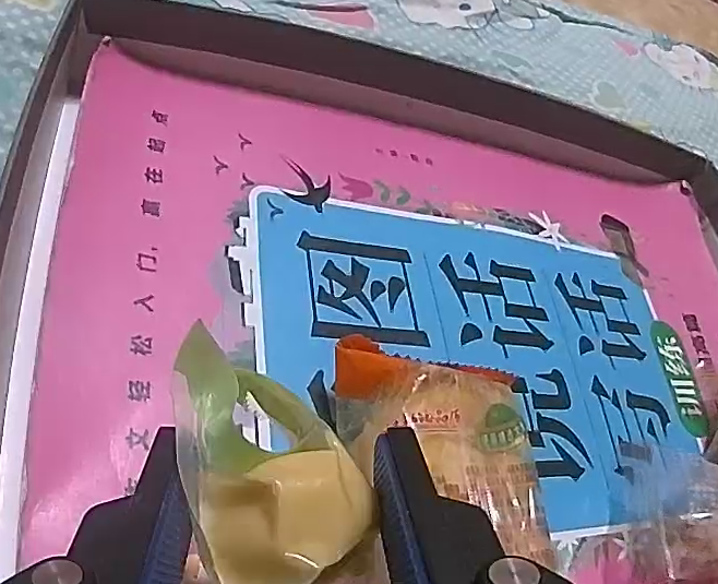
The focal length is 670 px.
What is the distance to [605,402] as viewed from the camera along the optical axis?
0.218m

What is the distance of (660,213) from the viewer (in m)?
0.305

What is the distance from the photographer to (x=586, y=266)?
10.20 inches

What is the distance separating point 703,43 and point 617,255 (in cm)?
39.2

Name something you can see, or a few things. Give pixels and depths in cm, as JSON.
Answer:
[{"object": "dark shallow tray", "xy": [39, 141], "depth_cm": 16.7}, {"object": "orange-topped biscuit packet", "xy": [454, 433], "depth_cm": 15.7}]

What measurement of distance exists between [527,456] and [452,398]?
0.083 feet

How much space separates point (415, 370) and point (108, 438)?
7.5 cm

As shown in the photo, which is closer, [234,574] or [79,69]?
[234,574]

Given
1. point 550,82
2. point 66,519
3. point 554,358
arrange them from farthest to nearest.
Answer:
point 550,82, point 554,358, point 66,519

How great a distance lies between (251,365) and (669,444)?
0.152 m

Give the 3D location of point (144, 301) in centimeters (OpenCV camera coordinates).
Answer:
(-5.6, 0.3, 17.1)

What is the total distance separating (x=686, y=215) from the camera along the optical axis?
0.311m

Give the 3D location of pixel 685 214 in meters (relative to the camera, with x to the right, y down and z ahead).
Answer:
(0.166, -0.038, 0.311)

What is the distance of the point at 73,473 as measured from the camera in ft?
0.449

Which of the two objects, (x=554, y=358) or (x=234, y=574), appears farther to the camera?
(x=554, y=358)

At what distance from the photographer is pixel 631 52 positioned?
421 mm

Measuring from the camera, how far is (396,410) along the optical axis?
157 millimetres

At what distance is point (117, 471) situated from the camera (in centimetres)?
14.2
